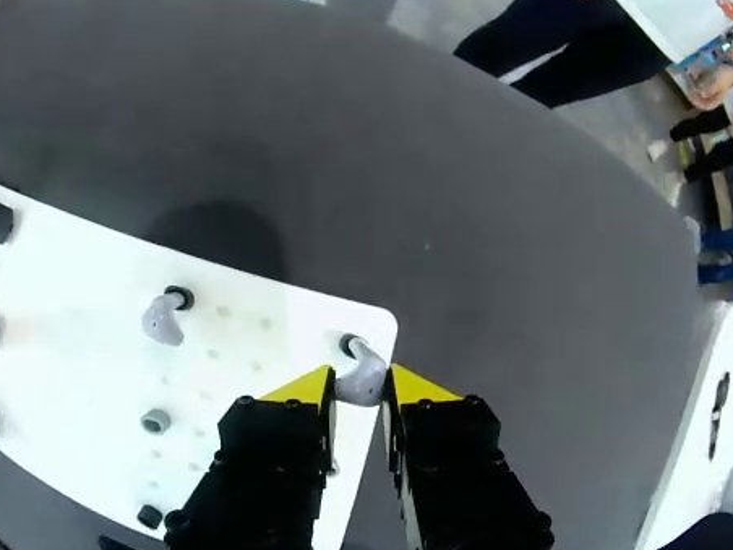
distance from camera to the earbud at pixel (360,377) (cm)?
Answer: The earbud at pixel (360,377) sits about 11.0cm away.
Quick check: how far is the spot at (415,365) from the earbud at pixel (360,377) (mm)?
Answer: Approximately 61mm.
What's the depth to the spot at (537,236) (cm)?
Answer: About 18.8cm.
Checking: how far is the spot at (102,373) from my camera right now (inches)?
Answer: The camera is 4.8in from the spot at (102,373).
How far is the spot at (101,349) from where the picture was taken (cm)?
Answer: The camera is 12.3cm from the spot at (101,349).
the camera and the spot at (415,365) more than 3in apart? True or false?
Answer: true
